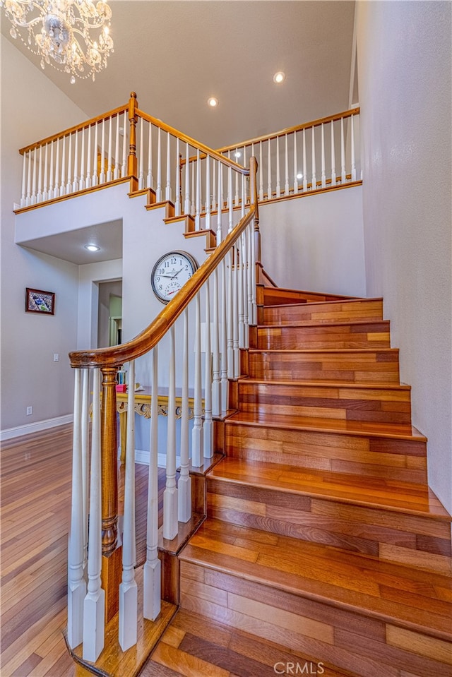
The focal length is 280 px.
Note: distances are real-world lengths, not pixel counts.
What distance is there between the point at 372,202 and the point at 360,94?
1478 mm

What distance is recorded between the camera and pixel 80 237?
3.50 meters

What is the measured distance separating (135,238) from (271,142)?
10.3 ft

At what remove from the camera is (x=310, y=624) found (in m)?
0.91

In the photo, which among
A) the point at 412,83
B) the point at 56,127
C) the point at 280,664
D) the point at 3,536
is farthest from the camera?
the point at 56,127

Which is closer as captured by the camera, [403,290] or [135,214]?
[403,290]

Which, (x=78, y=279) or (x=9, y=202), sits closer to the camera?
(x=9, y=202)

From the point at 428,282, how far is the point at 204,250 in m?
1.89

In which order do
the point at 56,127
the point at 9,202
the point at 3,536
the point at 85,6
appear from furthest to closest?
1. the point at 56,127
2. the point at 9,202
3. the point at 85,6
4. the point at 3,536

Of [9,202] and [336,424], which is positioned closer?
[336,424]

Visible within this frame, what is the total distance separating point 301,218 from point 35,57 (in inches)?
172

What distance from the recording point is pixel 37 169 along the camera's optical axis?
3.90 m

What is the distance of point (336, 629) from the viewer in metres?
0.87

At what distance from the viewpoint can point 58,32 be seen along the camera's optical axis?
7.94 ft

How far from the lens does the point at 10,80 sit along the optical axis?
12.2 ft

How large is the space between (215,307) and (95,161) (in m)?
3.00

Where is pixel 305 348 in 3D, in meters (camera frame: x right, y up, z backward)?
(0.57, -0.07, -2.04)

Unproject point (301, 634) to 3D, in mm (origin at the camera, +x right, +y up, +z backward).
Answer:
(246, -963, -914)

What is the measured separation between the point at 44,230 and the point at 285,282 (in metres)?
3.10

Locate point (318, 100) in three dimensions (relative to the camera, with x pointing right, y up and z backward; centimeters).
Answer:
(149, 385, -456)

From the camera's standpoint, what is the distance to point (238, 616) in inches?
38.8

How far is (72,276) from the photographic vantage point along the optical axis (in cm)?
457

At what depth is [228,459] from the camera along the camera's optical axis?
1.47m
